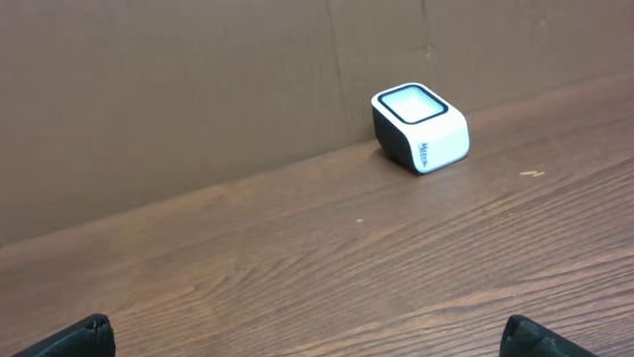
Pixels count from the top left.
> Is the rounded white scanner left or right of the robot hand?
right
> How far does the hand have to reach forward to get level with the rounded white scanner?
roughly 15.7 inches
